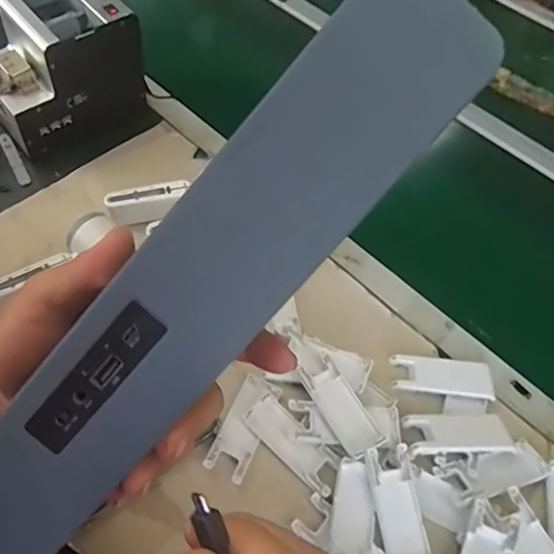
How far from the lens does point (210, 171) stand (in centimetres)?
18.5

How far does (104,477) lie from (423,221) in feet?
2.197

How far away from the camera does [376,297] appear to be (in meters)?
0.610

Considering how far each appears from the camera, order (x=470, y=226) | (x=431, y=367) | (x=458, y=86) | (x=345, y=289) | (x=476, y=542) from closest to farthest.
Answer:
(x=458, y=86) < (x=476, y=542) < (x=431, y=367) < (x=345, y=289) < (x=470, y=226)

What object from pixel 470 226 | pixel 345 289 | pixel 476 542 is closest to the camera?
pixel 476 542

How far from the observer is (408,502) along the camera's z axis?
462 millimetres

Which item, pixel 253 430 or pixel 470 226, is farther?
pixel 470 226

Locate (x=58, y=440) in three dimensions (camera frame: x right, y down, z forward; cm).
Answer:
(-8.7, 6.5, 19.2)

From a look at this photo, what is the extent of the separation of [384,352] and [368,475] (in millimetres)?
149

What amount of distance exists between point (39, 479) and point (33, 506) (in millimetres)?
13

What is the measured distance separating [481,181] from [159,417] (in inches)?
27.27

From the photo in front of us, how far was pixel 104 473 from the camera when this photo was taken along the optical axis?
20.0 centimetres

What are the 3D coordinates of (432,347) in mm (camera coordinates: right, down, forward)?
(167, 79, 579)

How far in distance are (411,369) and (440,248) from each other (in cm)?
27.6

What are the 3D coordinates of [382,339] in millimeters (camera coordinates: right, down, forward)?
(116, 71, 585)

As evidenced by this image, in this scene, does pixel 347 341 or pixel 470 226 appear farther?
pixel 470 226

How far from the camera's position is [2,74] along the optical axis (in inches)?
23.62

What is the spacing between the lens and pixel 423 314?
603 mm

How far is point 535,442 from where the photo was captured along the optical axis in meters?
0.526

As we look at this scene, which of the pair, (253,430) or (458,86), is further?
(253,430)

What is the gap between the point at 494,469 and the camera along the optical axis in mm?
503

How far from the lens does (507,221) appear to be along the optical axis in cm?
75.8

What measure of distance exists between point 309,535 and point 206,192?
370 mm
